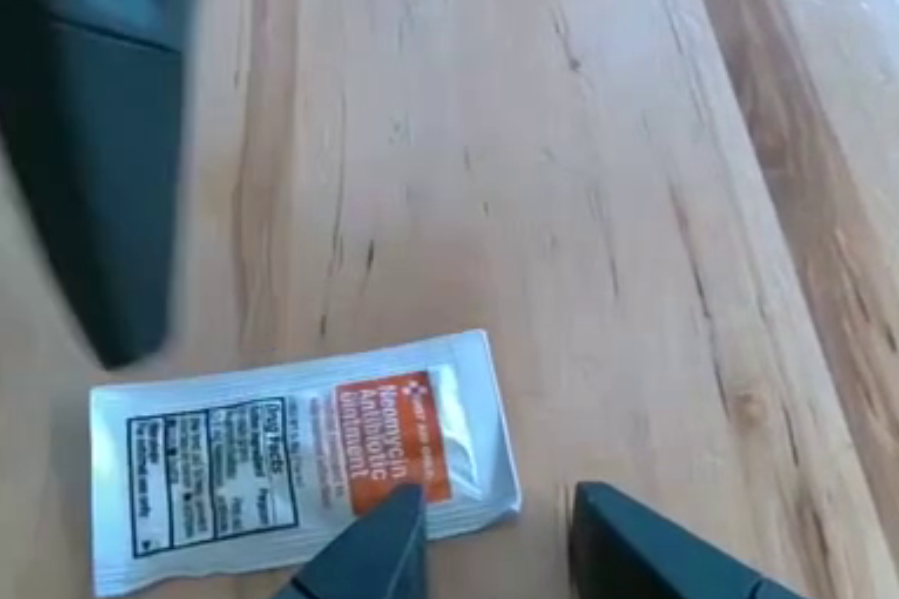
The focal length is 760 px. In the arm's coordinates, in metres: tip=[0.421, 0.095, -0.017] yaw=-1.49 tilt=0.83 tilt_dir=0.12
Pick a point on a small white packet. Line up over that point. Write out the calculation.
Small white packet: at (245, 459)
Going straight down, the gripper lands at: (513, 512)
Gap right in the image ≈ -0.037 m
Gap up in the image ≈ 0.005 m
Image right, in the arm's axes = (cos(yaw), sin(yaw)) = (cos(-1.49), sin(-1.49)) = (0.081, -0.997)
Image up, in the arm's axes = (-sin(yaw), cos(yaw)) = (0.997, 0.081)
Move = gap right × image right + gap up × image up = -0.037 × (0.081, -0.997) + 0.005 × (0.997, 0.081) = (0.002, 0.037) m
Goal = tip + move = (0.421, 0.095) + (0.002, 0.037) = (0.423, 0.132) m
Length of the move = √(0.002² + 0.037²) = 0.037 m
Lined up already (within 0.02 m)? 0.037 ≥ 0.02, so no
